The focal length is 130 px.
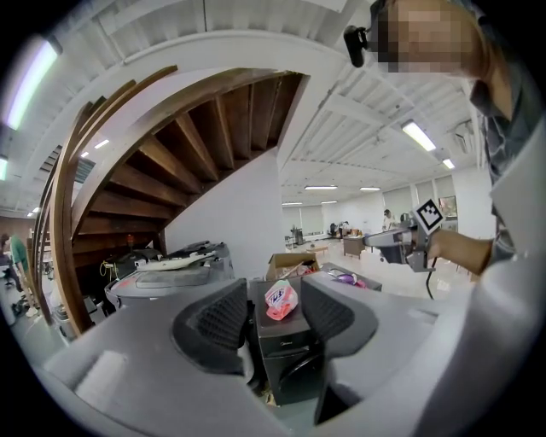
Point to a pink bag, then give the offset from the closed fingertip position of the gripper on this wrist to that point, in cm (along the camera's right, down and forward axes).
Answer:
(281, 299), offset (2.4, 34.2, 44.2)

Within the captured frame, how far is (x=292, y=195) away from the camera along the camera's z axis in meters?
4.82

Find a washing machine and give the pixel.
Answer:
(286,353)

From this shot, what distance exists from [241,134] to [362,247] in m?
4.45

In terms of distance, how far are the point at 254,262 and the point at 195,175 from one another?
1377 millimetres

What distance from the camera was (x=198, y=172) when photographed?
4.175 ft

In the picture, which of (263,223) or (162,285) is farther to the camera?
(263,223)

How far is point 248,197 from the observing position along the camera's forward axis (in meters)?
1.78

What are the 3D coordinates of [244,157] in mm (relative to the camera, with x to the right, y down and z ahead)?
(-419, -828, 1683)

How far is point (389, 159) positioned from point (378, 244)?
141.58 inches

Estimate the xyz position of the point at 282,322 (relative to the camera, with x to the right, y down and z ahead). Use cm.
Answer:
(3.7, 46.3, 46.9)

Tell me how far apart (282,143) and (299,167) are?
4.663 feet

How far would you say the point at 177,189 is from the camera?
1268 mm

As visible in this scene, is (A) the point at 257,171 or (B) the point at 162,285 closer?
(B) the point at 162,285

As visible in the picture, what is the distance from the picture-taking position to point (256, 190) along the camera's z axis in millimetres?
1808

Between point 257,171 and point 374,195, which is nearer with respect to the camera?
point 257,171

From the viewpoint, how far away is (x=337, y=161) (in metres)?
2.62

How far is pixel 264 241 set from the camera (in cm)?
182.4

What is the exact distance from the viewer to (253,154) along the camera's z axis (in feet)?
5.74
